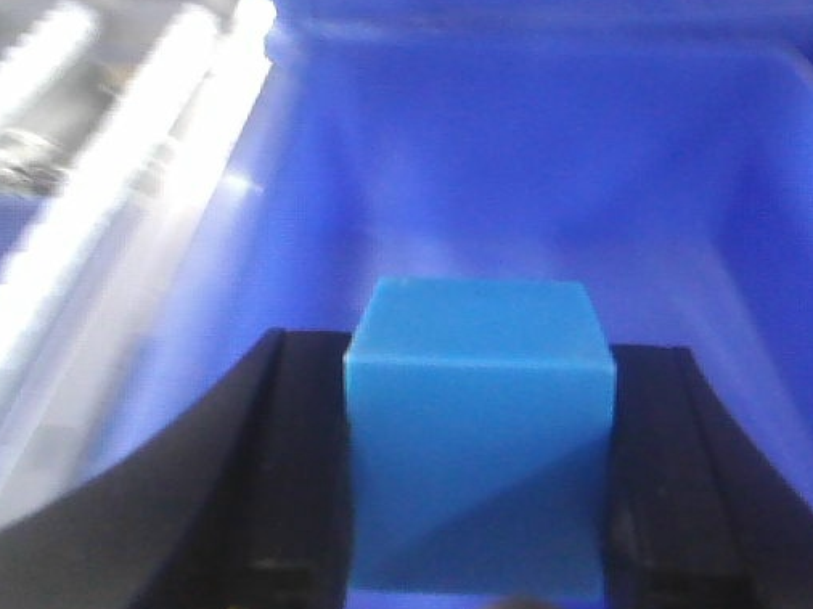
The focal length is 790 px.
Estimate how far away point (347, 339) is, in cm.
10.9
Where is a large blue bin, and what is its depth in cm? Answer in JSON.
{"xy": [543, 76], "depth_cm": 56.9}
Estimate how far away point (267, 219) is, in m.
0.389
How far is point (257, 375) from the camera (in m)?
0.102
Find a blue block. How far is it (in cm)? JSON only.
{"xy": [479, 381], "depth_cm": 10.0}
